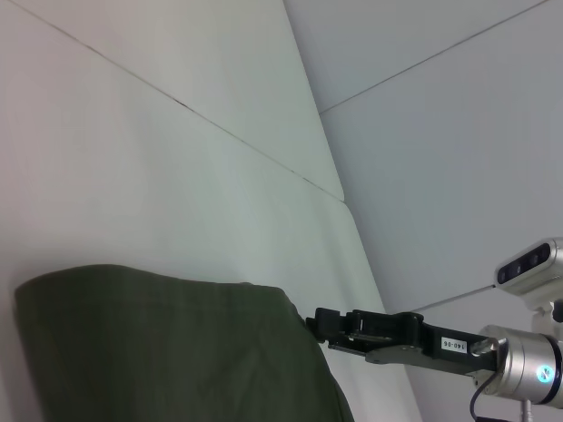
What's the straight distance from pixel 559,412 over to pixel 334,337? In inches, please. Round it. 18 in.
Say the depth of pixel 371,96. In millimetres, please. 944 mm.
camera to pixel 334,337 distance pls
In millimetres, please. 501 mm.
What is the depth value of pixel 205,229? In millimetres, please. 450 mm.
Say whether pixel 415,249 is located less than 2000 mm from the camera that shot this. Yes.
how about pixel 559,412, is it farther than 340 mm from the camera Yes.
